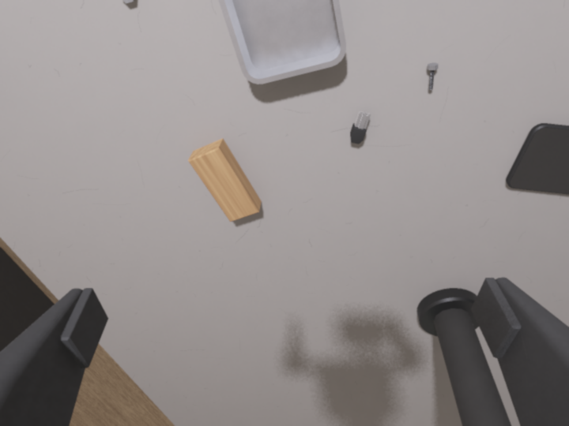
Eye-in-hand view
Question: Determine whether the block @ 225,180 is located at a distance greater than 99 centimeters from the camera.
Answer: nope

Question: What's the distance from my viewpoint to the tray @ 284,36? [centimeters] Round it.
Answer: 36 centimeters

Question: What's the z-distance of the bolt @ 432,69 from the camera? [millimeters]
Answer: 359 millimeters

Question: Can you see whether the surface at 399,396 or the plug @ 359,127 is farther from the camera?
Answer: the surface at 399,396

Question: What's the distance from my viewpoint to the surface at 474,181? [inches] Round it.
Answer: 17 inches

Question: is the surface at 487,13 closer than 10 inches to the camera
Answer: nope

